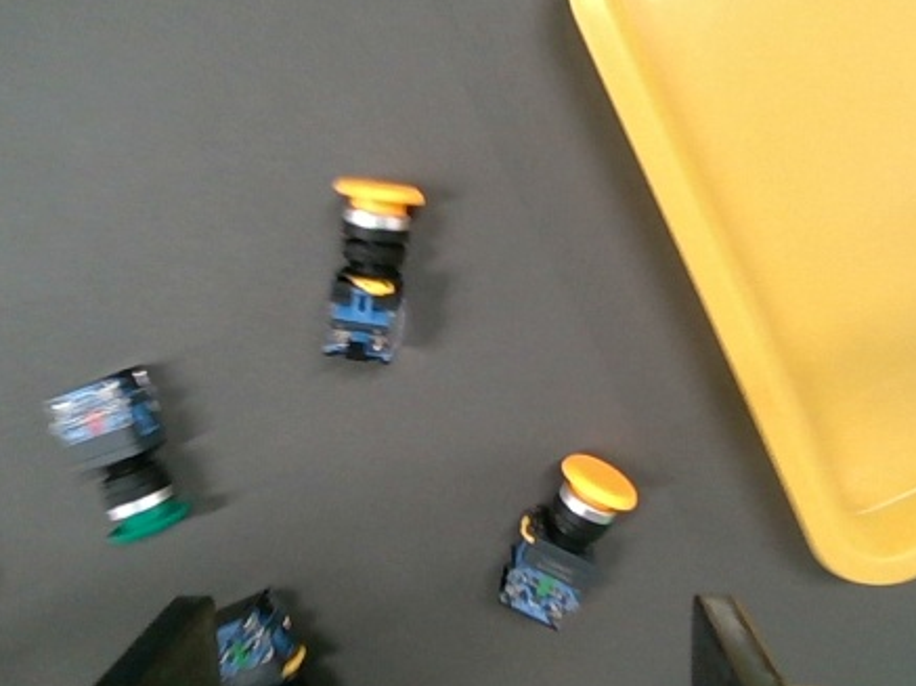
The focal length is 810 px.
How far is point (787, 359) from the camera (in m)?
0.390
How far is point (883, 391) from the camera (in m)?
0.393
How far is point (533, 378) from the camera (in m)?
0.396
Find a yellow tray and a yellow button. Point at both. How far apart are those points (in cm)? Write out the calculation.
Yellow tray: pixel (875, 43), depth ≈ 35.9 cm
Yellow button: pixel (596, 481), depth ≈ 38.1 cm
Offset in the image plane ≈ 23.3 cm
Depth offset = 38.1 − 35.9 = 2.2 cm
Total distance = √(offset in the image plane² + depth offset²) = √(23.3² + 2.2²) = 23.4 cm
